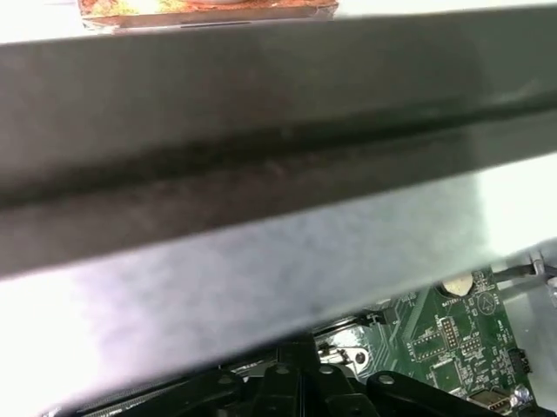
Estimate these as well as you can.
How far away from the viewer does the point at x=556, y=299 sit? The camera is 22 cm from the point at x=556, y=299.
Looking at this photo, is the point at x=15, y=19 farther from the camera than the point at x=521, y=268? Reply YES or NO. NO
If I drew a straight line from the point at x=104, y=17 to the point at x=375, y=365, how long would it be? It comes to 24 cm.
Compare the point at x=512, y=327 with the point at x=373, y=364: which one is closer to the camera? The point at x=373, y=364 is nearer the lens.
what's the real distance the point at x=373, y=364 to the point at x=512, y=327 Roughly 11 cm in a straight line.
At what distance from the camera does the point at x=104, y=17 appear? Maybe 19 cm.
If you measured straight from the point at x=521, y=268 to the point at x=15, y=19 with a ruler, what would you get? 34 cm or so.
